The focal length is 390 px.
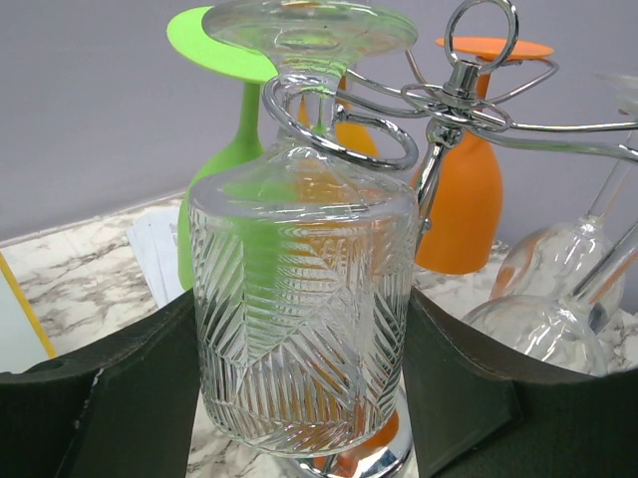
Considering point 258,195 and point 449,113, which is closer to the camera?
point 258,195

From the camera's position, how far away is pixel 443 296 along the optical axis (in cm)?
56.7

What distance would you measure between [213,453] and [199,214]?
0.326 metres

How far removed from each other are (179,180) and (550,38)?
637 millimetres

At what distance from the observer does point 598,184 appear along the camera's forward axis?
24.01 inches

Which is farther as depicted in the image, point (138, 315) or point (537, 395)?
point (138, 315)

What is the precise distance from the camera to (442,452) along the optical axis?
3.31 inches

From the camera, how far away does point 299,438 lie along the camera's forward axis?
0.347 ft

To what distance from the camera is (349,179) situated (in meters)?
0.101

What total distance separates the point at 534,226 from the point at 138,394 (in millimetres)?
753

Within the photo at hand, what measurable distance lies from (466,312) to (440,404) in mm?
499

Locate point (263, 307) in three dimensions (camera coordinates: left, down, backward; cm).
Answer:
(1.4, 1.6, -9.6)

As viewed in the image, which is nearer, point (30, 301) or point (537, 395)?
point (537, 395)

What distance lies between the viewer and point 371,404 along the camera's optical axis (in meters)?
0.111

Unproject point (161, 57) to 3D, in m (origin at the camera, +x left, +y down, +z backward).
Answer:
(0.226, -0.263, -0.546)

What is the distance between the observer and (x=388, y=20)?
0.277ft

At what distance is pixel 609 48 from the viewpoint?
1.783 feet
